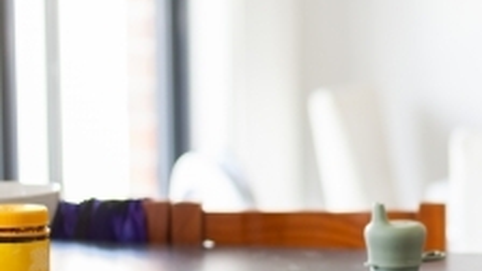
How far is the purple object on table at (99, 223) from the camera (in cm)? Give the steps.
Edges: (53, 220), (146, 221)
Physical span ≈ 12.1 cm
Span in pixels = √((146 − 53)² + (221 − 220)²) = 93 px
Focal length ≈ 2440 px
Depth = focal length × physical span ÷ span in pixels = 2440 × 12.1 ÷ 93 = 317.5 cm
